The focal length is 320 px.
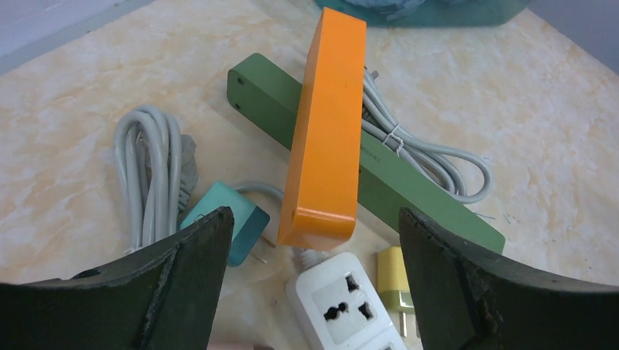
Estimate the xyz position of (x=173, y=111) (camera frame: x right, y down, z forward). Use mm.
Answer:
(-115, -52, 257)

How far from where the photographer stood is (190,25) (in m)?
0.298

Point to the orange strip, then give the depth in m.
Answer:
(328, 139), 0.168 m

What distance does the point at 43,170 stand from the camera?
0.215 metres

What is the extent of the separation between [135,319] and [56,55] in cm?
28.0

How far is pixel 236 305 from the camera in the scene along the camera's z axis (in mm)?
212

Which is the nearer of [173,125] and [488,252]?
[488,252]

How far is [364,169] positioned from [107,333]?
18.8 cm

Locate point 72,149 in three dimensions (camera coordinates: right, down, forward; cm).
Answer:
(-17.5, -1.9, 22.5)

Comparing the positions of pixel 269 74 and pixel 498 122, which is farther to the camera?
pixel 498 122

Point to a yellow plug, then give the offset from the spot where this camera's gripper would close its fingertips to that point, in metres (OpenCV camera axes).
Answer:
(396, 285), offset (0.057, 0.057, 0.069)

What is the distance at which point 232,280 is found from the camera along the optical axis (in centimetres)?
21.8

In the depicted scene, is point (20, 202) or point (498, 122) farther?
point (498, 122)

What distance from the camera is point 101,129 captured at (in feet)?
0.774

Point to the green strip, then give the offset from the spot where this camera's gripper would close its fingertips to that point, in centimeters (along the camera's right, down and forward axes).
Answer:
(409,197), offset (6.8, -0.3, 7.6)

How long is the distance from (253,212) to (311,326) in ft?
0.264

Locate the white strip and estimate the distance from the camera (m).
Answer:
(343,302), 0.202 m

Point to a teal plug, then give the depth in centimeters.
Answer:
(242, 210), 20.9 centimeters

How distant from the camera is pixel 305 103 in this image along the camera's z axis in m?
0.199

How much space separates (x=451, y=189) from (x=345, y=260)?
12.6 cm

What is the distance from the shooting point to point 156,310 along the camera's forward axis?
0.079m

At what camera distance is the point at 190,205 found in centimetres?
23.0
